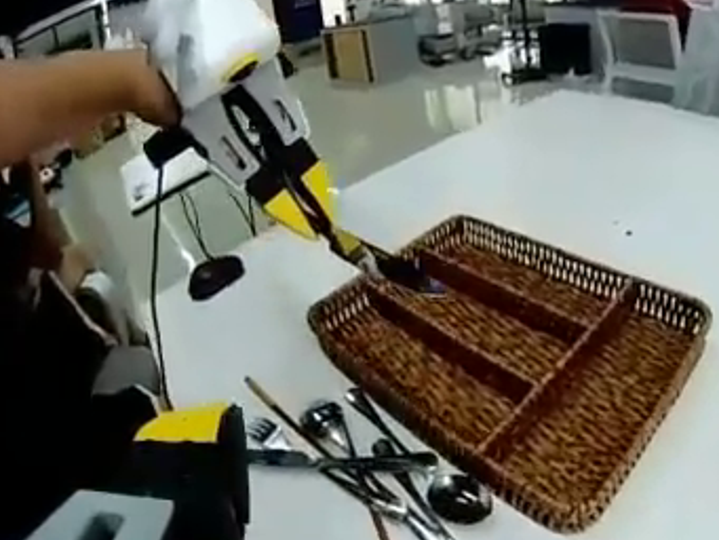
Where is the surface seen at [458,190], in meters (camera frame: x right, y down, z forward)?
(0.171, -0.138, 0.753)

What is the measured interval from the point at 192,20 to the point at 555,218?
562 millimetres

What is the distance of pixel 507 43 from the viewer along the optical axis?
519.9 cm

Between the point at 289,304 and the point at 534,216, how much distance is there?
0.381m

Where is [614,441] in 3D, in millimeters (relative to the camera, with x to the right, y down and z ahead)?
(203, 154, 313)

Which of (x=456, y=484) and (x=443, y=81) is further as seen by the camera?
(x=443, y=81)

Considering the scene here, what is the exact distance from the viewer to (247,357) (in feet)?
1.784

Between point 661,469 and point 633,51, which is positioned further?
point 633,51

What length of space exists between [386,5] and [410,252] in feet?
19.623

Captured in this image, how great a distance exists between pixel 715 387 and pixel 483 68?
555.2 centimetres

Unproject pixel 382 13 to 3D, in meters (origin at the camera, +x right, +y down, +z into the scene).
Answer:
(0.137, -3.349, 5.229)

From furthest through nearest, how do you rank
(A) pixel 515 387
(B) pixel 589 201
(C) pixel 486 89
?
(C) pixel 486 89
(B) pixel 589 201
(A) pixel 515 387

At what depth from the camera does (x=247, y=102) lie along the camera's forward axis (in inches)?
11.57

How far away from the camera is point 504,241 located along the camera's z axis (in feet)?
1.760

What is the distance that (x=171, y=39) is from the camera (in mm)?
210

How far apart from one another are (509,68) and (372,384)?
17.429 ft

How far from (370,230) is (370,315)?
214mm

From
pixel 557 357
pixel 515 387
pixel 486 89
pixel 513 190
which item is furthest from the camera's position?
pixel 486 89

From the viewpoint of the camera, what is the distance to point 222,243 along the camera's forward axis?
8.966ft

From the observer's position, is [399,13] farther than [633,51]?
Yes

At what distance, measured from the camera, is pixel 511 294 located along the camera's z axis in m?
0.450

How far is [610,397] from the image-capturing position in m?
0.349

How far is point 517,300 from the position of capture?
444mm
